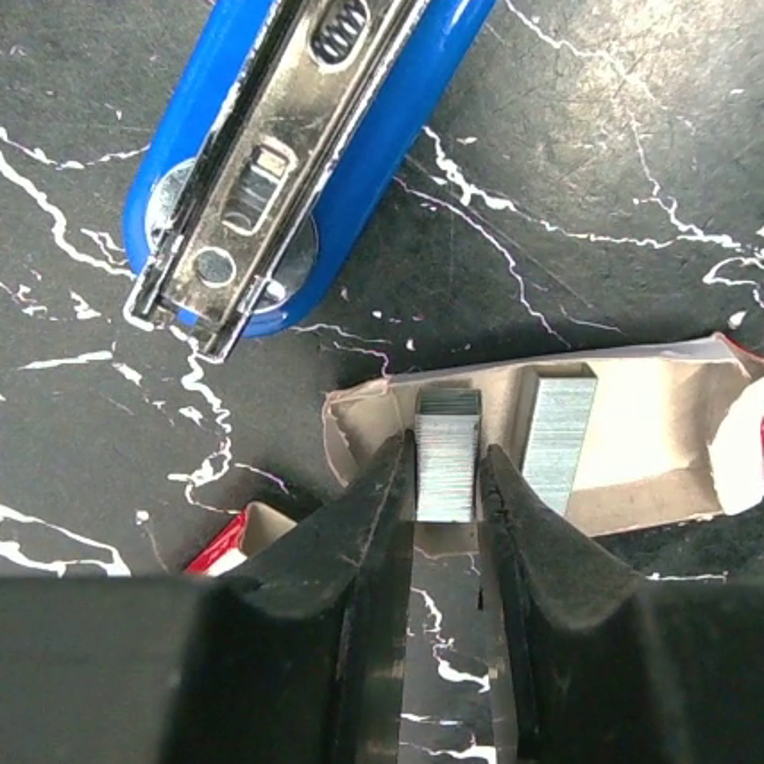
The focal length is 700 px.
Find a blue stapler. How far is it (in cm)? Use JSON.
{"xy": [333, 42], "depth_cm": 8.8}
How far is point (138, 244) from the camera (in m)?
0.120
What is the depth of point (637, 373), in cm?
14.1
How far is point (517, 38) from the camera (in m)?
0.114
